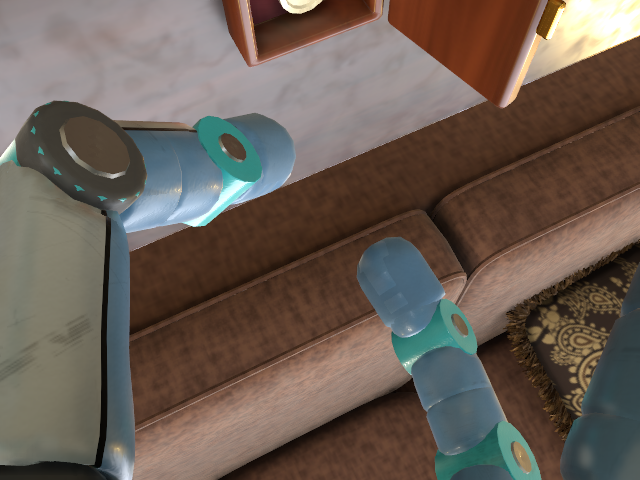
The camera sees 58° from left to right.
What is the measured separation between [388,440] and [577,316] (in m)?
0.46

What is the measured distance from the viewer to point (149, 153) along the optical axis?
0.08m

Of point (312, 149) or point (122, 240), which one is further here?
point (312, 149)

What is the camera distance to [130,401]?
55mm

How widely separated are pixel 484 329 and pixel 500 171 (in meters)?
0.42

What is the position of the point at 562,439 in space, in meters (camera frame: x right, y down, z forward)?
(0.488, 0.401, 1.160)

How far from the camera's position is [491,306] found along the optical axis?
40.19 inches

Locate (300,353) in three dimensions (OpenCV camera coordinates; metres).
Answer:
(-0.026, 0.153, 0.777)

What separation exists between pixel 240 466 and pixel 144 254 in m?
0.58

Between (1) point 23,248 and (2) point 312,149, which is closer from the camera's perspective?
(1) point 23,248

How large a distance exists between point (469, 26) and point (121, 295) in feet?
0.88

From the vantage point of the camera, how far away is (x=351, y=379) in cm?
98.0

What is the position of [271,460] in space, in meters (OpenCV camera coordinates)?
(-0.101, 0.461, 1.206)

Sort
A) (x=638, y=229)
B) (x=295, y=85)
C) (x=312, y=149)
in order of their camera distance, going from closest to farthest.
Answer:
(x=295, y=85) < (x=312, y=149) < (x=638, y=229)

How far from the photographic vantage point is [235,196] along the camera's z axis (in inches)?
3.76

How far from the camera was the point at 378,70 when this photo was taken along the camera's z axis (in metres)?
0.42

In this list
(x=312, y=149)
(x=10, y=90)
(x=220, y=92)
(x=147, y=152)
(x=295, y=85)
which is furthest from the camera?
(x=312, y=149)

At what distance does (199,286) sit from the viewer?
85.4 centimetres

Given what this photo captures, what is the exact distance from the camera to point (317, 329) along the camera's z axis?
0.78 m

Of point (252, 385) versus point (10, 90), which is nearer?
point (10, 90)

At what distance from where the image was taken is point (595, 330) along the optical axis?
106.7 cm

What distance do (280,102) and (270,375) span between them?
46.6 centimetres

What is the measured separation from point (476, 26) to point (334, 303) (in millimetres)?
554
